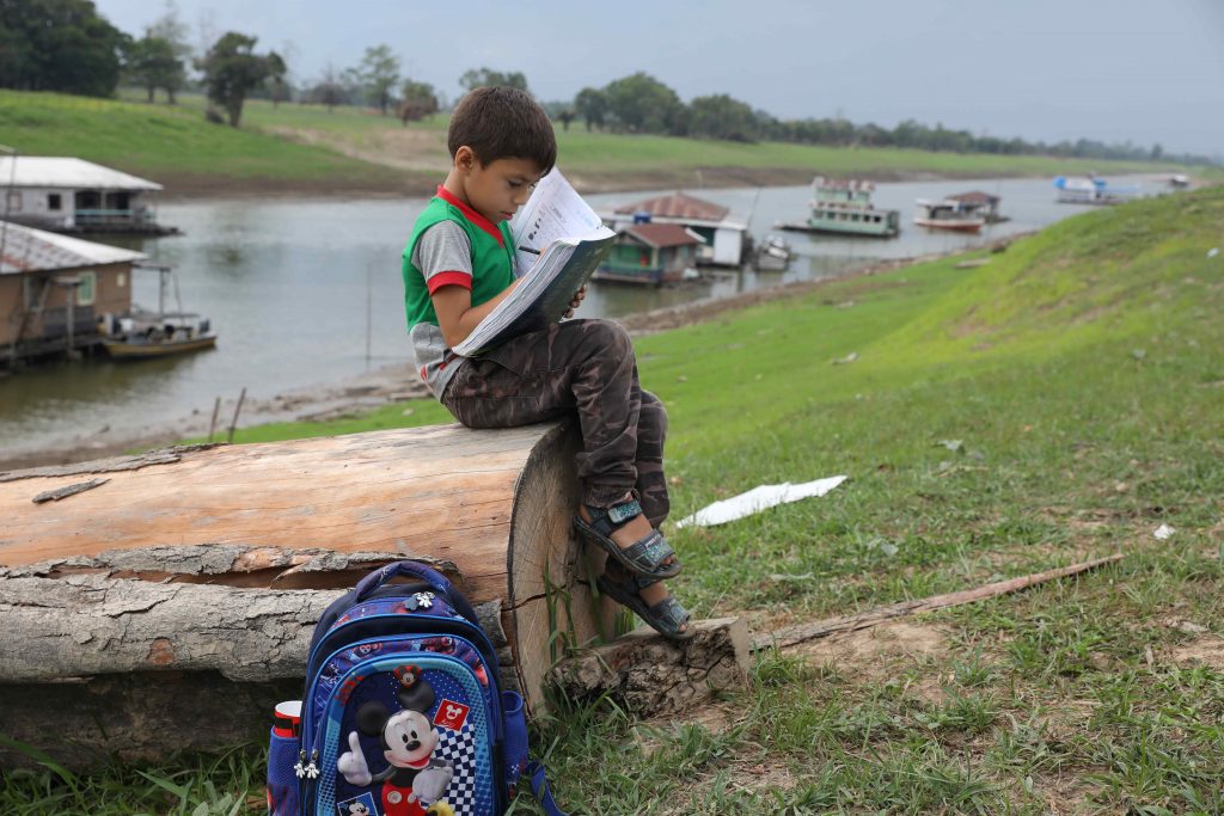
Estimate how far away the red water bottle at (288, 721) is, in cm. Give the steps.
Opposite edges: (286, 701), (286, 738)
True size ≈ 8.8 cm
Apparent size = 738 - 701 = 37 px
Focal length ≈ 1060 px
Depth = focal length · true size / apparent size = 1060 · 8.8 / 37 = 252.1 cm
